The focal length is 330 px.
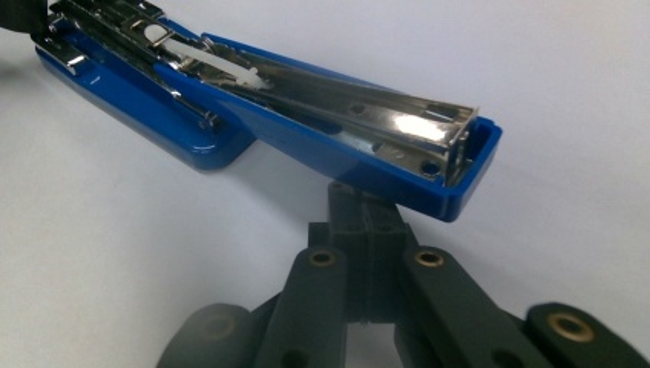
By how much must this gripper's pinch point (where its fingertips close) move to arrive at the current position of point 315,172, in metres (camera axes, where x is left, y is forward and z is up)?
(0.012, 0.016, 0.011)

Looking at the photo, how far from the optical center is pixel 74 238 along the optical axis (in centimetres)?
11.8

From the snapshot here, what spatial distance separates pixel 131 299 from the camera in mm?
106

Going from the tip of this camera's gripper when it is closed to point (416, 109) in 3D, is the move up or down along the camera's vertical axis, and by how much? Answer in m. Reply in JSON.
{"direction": "up", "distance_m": 0.023}

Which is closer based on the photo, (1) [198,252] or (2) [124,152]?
(1) [198,252]

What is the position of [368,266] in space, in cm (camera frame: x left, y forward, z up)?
(-1.0, 7.5, -1.9)

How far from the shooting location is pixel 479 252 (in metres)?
0.109

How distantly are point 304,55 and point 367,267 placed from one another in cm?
12.5

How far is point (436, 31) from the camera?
17.3cm

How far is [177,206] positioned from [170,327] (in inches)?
1.68

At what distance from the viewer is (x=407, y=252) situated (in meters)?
0.071

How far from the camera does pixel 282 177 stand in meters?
0.128

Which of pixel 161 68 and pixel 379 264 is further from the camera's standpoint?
pixel 161 68

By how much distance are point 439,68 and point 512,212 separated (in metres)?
0.078

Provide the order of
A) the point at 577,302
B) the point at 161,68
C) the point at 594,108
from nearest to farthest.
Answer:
the point at 577,302 → the point at 161,68 → the point at 594,108

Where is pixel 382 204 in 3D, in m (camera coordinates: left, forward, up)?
(-0.015, 0.084, -0.005)

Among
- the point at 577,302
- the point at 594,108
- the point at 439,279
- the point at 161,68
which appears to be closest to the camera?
the point at 439,279

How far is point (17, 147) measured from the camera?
5.56 inches

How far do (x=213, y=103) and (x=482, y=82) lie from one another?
11.8cm

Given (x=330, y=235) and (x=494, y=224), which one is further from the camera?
(x=494, y=224)

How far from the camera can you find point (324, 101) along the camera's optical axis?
0.276ft

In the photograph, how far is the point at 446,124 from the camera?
0.232ft

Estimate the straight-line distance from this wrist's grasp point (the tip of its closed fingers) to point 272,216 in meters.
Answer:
0.029

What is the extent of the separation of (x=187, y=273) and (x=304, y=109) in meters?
0.067

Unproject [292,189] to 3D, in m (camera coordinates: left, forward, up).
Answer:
(0.012, 0.125, -0.002)

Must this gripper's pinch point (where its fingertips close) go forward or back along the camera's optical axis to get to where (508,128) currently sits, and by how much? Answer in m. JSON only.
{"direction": "forward", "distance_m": 0.024}

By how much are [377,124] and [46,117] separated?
0.520 ft
